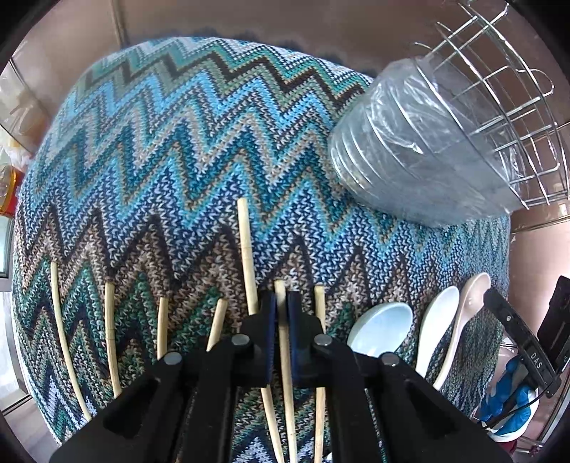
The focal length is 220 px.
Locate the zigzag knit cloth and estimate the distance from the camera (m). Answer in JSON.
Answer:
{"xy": [185, 149], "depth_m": 0.118}

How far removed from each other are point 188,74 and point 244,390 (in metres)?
0.230

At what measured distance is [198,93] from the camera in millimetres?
125

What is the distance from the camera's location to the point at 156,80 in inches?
4.67

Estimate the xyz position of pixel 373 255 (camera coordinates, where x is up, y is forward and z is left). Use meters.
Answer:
(-0.011, 0.141, -0.063)

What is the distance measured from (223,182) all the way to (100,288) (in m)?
0.101

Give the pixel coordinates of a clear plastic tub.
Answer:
[420,156]

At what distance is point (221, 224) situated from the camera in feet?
0.391

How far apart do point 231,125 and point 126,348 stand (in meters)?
0.157

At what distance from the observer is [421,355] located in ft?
0.449

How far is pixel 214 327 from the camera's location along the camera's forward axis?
0.348 ft

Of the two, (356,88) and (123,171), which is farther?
(356,88)

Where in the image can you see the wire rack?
[506, 117]

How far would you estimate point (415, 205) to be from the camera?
0.120 meters

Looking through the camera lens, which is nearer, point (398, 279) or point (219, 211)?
point (219, 211)

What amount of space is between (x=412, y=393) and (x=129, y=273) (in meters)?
0.143

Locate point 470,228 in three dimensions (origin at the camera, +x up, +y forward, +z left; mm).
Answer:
(13, 172, -204)

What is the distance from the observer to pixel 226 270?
11.6 centimetres

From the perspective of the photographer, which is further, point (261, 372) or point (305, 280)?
point (305, 280)

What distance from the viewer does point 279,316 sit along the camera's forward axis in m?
0.119
